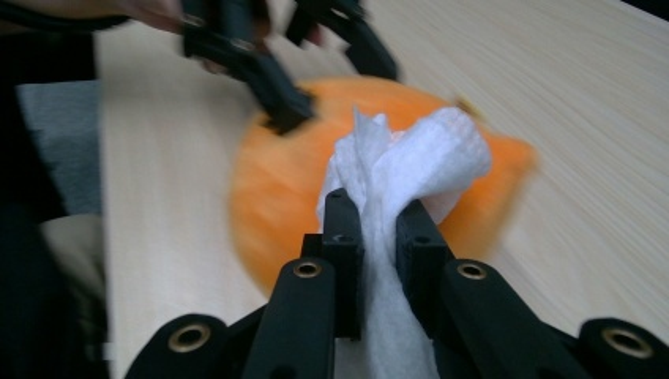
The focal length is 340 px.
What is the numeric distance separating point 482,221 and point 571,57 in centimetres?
32.5

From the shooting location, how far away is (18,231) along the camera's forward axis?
0.284 meters

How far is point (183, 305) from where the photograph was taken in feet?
0.604

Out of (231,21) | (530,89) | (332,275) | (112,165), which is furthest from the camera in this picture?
(530,89)

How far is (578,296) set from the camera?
0.620 feet

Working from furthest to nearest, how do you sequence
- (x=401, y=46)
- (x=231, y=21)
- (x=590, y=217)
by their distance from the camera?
(x=401, y=46) → (x=590, y=217) → (x=231, y=21)

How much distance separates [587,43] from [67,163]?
1.406 m

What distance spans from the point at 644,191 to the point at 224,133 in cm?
30.6

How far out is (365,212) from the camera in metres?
0.093

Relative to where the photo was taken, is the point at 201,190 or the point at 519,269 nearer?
the point at 519,269

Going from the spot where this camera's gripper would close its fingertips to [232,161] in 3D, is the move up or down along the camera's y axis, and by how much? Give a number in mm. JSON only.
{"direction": "up", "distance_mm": 27}

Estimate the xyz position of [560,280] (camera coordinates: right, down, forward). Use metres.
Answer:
(0.129, 0.052, 0.195)

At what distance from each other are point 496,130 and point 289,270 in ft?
0.841

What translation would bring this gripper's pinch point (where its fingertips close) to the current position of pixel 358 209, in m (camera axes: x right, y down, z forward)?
(-0.002, -0.001, -0.019)

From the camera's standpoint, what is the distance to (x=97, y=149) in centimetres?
118.5

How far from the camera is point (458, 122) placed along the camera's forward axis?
0.360ft

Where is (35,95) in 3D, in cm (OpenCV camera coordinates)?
(-119.8, -37.6, 136.6)

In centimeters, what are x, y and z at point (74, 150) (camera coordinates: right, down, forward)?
(-89.9, -13.4, 118.1)

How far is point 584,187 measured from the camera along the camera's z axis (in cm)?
23.8

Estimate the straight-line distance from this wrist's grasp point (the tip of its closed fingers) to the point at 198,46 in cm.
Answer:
10.4

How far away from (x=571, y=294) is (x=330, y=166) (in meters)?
0.167

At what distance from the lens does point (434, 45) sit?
357 millimetres

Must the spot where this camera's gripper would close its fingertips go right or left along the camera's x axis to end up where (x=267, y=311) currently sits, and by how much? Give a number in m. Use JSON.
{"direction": "left", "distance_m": 0.020}

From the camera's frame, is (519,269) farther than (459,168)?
Yes

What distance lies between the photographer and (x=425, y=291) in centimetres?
7.5

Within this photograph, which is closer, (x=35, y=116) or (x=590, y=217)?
(x=590, y=217)

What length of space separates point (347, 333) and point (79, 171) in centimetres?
134.8
